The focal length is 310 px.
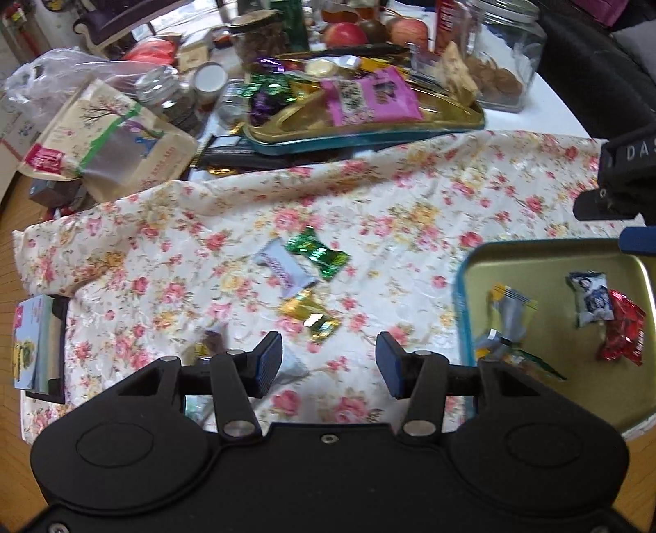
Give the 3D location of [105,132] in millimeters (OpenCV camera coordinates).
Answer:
(-287, -172, 282)

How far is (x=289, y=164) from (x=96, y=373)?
0.337 metres

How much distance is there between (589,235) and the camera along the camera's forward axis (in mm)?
272

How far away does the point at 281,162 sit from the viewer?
0.318m

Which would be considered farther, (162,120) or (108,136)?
(162,120)

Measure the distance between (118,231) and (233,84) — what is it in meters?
0.258

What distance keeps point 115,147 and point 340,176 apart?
0.281 m

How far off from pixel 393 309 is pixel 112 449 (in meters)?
0.247

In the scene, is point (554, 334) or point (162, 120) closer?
point (554, 334)

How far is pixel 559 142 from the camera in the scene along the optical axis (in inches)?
11.66

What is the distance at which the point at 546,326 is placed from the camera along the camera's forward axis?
241 millimetres

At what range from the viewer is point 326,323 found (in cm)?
25.9

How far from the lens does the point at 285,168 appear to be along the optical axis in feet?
1.052

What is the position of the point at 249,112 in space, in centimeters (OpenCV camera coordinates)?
(-9.3, -17.8, 31.1)

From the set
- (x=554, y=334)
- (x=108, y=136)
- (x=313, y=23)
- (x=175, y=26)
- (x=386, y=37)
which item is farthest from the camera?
(x=175, y=26)

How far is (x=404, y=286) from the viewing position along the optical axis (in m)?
0.276

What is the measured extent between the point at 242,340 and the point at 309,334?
6.3cm

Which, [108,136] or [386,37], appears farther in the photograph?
[386,37]

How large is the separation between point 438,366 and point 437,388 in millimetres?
14

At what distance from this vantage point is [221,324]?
0.279m

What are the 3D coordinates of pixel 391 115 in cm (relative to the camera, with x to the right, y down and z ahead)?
(6.8, -17.1, 30.9)

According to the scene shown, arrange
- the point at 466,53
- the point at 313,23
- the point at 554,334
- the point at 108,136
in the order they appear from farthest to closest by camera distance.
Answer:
1. the point at 313,23
2. the point at 466,53
3. the point at 108,136
4. the point at 554,334

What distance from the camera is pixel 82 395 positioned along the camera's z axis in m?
0.254
